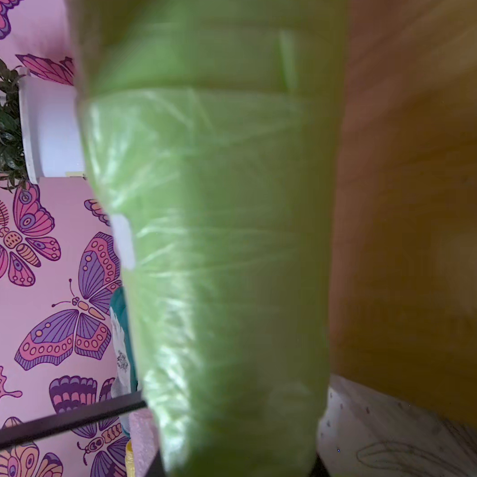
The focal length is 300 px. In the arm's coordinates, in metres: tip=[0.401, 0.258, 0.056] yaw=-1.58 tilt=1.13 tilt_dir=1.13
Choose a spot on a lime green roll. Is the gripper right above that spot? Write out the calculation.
Lime green roll: pixel (211, 70)
Spot straight below the gripper: (346, 390)
Error right in the picture ≈ 0.036 m (measured parallel to the ground, though from here the point appears left of the landing spot)
Error up in the picture ≈ 0.079 m
Picture right, in the arm's axes = (cos(yaw), sin(yaw)) = (cos(-1.58), sin(-1.58)) = (-0.009, -1.000)
Picture up, in the arm's axes = (-sin(yaw), cos(yaw)) = (1.000, -0.009)
Move = error right · picture right + error up · picture up = 0.036 · (-0.009, -1.000) + 0.079 · (1.000, -0.009) = (0.079, -0.037) m
Target = tip + move = (0.401, 0.258) + (0.079, -0.037) = (0.480, 0.221) m
Distance to move = √(0.079² + (-0.037)²) = 0.087 m
Lined up (within 0.02 m)? 0.087 ≥ 0.02, so no
